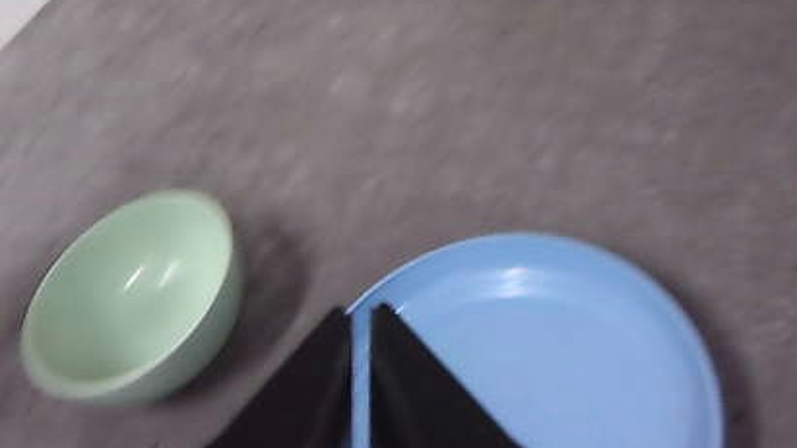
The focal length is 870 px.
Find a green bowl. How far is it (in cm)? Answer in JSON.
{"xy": [132, 311], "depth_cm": 56.4}
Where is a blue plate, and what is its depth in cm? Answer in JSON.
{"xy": [571, 346], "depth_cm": 42.3}
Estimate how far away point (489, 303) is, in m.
0.455
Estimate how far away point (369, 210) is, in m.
0.545
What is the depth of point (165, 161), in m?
0.665
